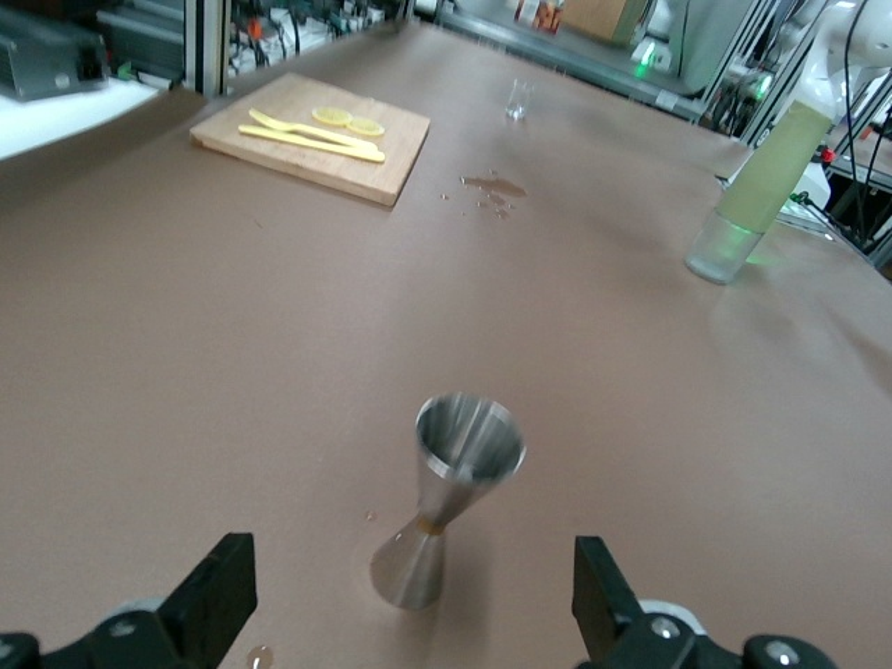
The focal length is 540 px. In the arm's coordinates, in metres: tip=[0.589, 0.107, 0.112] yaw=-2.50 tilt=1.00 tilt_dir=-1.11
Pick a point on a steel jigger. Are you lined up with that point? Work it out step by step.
Steel jigger: at (446, 494)
Spot straight below the gripper: below the picture
Offset right in the picture ≈ 0.024 m
Offset up in the picture ≈ 0.059 m
Picture right, in the arm's axes = (cos(yaw), sin(yaw)) = (cos(-2.50), sin(-2.50)) = (-0.801, -0.598)
Picture up, in the arm's axes = (-sin(yaw), cos(yaw)) = (0.598, -0.801)
Move = offset right × picture right + offset up × picture up = 0.024 × (-0.801, -0.598) + 0.059 × (0.598, -0.801) = (0.016, -0.062) m
New position = tip + move = (0.589, 0.107) + (0.016, -0.062) = (0.605, 0.045) m
Distance to move = √(0.016² + (-0.062)²) = 0.064 m
Lined up (within 0.02 m)? 0.064 ≥ 0.02, so no
